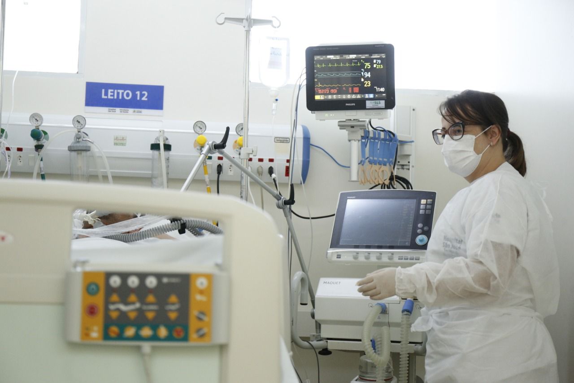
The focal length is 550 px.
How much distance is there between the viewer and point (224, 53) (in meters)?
3.12

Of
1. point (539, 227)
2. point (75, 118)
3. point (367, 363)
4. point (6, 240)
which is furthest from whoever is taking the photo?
point (75, 118)

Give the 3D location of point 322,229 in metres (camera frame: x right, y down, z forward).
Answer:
(0.20, 0.22, 3.10)

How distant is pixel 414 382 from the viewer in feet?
7.63

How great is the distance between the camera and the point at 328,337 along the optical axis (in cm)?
223

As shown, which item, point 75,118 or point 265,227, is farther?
point 75,118

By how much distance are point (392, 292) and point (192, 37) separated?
6.43 ft

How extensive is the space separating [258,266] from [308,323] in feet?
7.23

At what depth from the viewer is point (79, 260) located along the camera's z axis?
813mm

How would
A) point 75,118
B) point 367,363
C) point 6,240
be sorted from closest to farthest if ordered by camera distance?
point 6,240 < point 367,363 < point 75,118

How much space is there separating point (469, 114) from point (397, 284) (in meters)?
0.71

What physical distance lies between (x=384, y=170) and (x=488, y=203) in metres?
1.16

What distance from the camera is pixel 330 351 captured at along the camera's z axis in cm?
248

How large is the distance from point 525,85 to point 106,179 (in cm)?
227

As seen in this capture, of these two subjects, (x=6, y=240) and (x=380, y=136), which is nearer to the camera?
(x=6, y=240)

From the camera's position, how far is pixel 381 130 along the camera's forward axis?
9.71 ft

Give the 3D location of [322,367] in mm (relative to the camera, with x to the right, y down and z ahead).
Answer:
(196, 976, 3039)

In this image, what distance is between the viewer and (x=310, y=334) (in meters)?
2.47

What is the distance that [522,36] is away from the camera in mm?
2783

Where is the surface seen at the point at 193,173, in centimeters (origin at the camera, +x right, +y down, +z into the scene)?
(-40, -8, 234)

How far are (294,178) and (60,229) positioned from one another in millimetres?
2283

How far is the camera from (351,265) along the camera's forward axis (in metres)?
3.04
